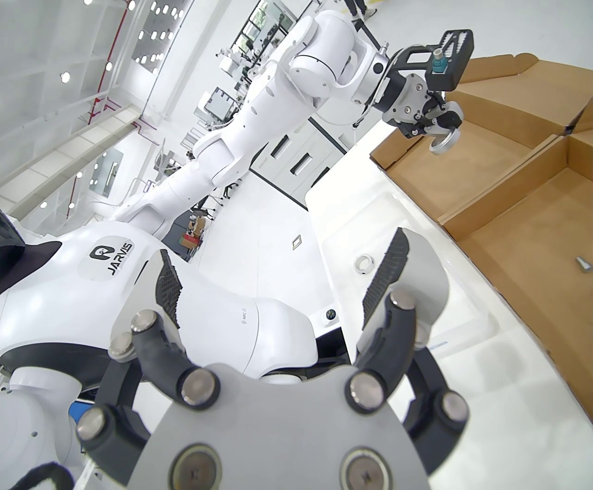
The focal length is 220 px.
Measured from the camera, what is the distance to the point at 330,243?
688 millimetres

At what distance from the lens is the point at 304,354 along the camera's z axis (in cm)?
54.8

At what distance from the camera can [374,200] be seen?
613mm

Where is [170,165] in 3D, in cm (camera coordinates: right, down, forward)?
(-289.0, -188.1, 575.7)

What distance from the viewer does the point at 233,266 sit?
3.466m

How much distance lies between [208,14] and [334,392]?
597.6cm

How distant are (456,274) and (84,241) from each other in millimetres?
645

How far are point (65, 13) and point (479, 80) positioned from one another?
5.624m

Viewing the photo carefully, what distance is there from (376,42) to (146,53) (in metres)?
5.913

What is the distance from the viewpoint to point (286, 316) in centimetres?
57.6

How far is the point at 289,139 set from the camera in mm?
948

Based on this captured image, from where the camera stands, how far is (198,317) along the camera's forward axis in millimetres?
442

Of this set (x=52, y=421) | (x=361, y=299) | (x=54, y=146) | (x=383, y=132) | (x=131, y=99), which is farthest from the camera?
(x=131, y=99)

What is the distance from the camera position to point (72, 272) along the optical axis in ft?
1.092

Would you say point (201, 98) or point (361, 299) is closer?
point (361, 299)

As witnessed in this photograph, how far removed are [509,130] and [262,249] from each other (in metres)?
2.743

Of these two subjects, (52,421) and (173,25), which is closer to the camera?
(52,421)

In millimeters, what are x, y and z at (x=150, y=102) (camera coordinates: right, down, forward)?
(-3083, -3195, 5137)

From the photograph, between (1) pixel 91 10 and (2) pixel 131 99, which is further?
(2) pixel 131 99

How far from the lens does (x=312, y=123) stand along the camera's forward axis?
0.909 metres

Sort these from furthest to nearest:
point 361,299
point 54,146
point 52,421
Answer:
point 54,146 > point 361,299 > point 52,421

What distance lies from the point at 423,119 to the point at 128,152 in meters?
6.860

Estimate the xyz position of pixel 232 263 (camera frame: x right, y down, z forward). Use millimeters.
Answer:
(-792, 401, 3535)
